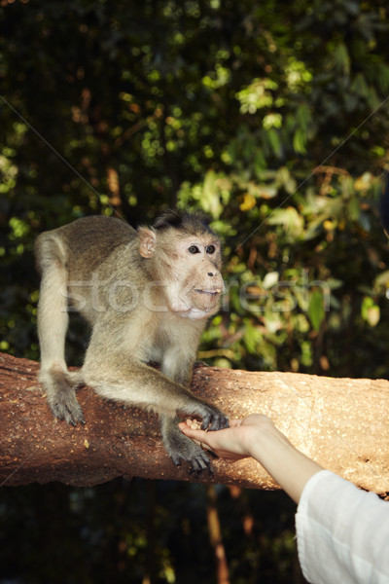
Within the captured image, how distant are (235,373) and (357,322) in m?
3.02

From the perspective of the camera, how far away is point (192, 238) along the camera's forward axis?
2686mm

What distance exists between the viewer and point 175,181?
17.6 feet

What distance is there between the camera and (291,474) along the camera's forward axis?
1.39m

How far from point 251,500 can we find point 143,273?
471cm

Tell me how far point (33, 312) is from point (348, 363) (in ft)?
9.26

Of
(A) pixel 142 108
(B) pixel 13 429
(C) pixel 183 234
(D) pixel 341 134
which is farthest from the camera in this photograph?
(A) pixel 142 108

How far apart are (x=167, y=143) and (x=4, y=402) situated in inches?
164

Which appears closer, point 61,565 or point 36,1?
point 36,1

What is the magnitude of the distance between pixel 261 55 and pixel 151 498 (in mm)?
4111

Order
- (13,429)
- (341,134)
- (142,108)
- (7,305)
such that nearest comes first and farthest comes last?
1. (13,429)
2. (7,305)
3. (341,134)
4. (142,108)

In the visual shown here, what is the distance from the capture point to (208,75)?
5.68 meters

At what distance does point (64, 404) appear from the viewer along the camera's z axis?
7.86ft

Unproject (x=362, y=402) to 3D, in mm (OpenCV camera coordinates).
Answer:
(733, 483, 2428)

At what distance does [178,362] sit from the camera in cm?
289

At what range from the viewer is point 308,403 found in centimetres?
242

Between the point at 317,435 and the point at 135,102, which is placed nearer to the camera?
the point at 317,435

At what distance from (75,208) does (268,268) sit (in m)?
2.09

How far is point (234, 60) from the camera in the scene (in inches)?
186

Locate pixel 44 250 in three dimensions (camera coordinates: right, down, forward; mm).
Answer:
(-912, -251, 3371)

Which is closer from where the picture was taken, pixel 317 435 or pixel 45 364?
pixel 317 435

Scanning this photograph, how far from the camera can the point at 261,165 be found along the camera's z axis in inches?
150

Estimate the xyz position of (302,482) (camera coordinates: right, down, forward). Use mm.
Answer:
(264, 463, 1354)
